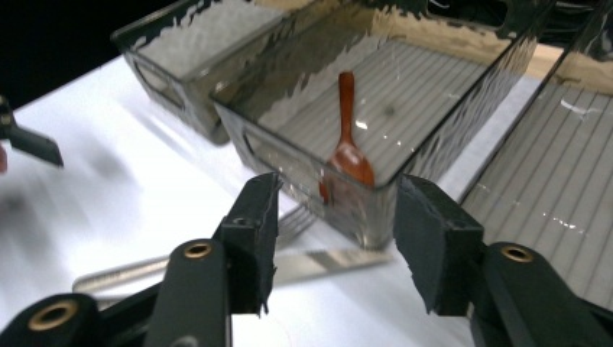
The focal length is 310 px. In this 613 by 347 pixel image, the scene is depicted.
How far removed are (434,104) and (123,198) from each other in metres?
0.30

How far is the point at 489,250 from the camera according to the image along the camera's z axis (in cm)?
6.8

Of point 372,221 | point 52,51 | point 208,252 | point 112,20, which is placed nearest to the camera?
point 208,252

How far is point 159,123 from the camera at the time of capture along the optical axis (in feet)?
1.14

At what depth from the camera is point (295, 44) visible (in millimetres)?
274

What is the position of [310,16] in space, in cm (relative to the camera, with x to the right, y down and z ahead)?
(0.5, -15.5, 30.6)

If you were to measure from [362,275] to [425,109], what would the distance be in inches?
6.81

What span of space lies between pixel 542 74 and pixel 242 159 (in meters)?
0.29

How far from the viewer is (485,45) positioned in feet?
1.05

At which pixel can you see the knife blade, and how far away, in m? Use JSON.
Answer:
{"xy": [326, 263], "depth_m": 0.208}

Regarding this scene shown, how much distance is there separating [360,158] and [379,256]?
0.248ft

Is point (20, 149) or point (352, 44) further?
point (352, 44)

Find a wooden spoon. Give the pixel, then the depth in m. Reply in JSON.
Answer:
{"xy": [347, 148], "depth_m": 0.252}

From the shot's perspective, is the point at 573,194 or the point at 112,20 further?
the point at 112,20

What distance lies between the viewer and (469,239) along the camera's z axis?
0.07 metres

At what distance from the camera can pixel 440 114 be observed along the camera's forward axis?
0.29 metres

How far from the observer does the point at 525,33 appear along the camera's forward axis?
222mm

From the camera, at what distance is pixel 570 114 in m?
0.26

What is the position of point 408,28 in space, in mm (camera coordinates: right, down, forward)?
(120, -171, 364)
